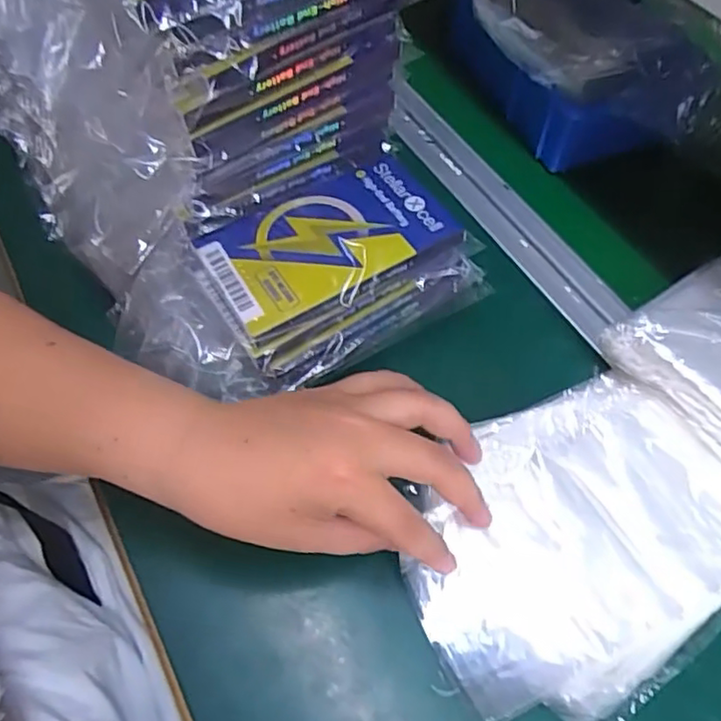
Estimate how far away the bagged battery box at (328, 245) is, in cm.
35.0
